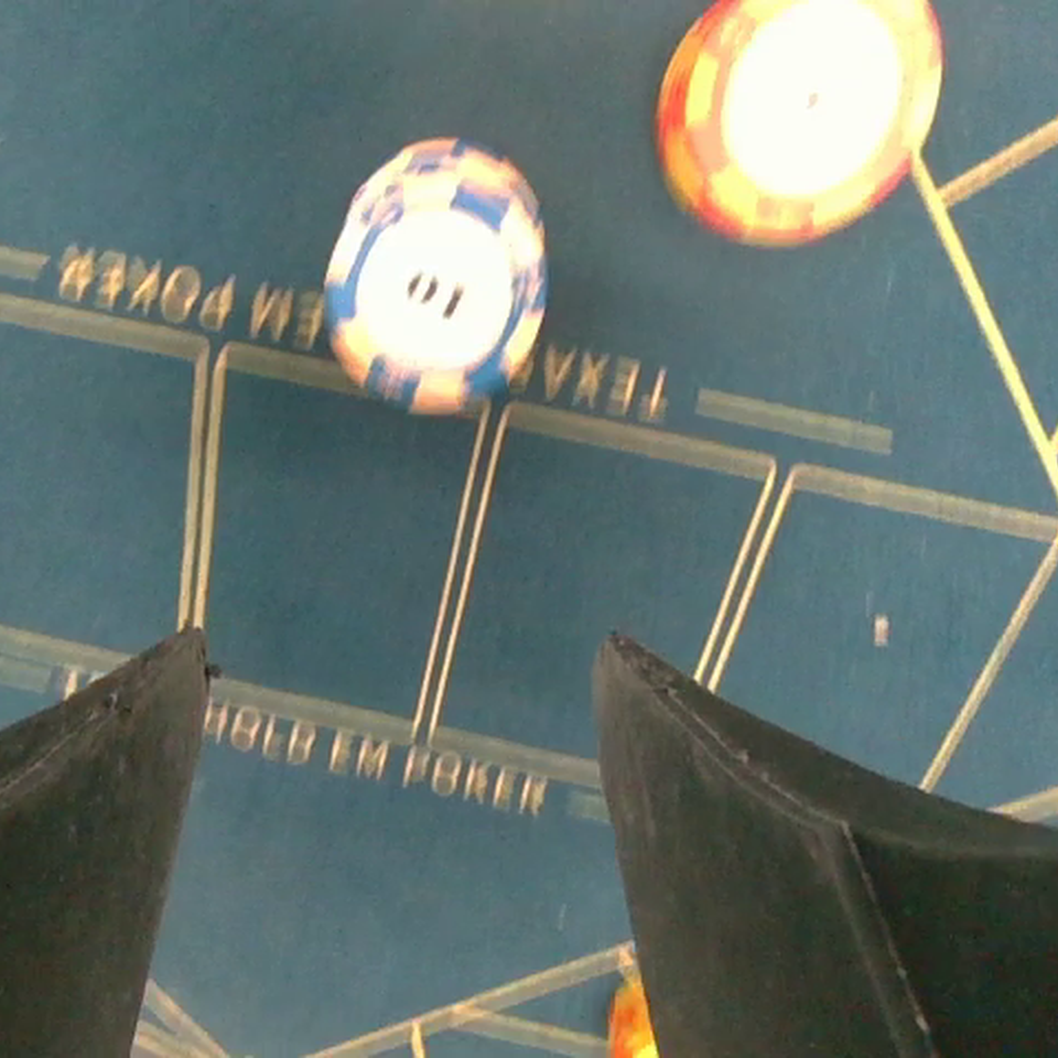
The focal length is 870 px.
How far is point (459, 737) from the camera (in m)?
0.223
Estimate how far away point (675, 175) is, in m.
0.158
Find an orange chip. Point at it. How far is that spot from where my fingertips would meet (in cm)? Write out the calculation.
Where the fingertips would meet: pixel (395, 653), depth ≈ 14.9 cm
Orange chip: pixel (796, 104), depth ≈ 14.1 cm
Forward = object depth - fingertip depth = 14.1 - 14.9 = -0.8 cm
Right of the fingertips ≈ 6.6 cm
Down from the fingertips ≈ -9.1 cm
Distance = √(forward² + right² + down²) = √((-0.8)² + 6.6² + (-9.1)²) = 11.3 cm
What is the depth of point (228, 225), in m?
0.177
